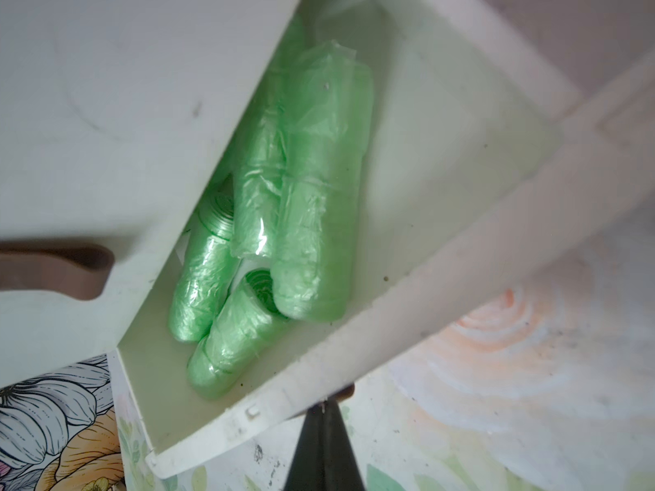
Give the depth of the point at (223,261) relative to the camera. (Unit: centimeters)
Looks like 15.6 centimeters.

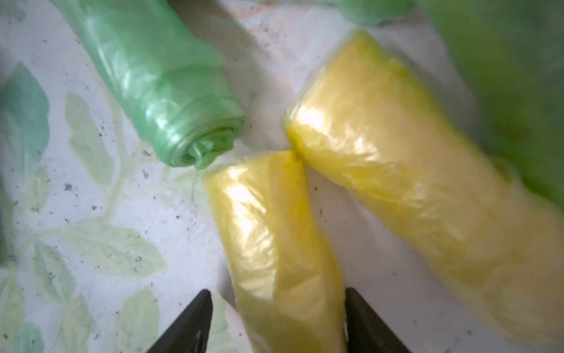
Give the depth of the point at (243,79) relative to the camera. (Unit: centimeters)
Looks like 9.0 centimeters.

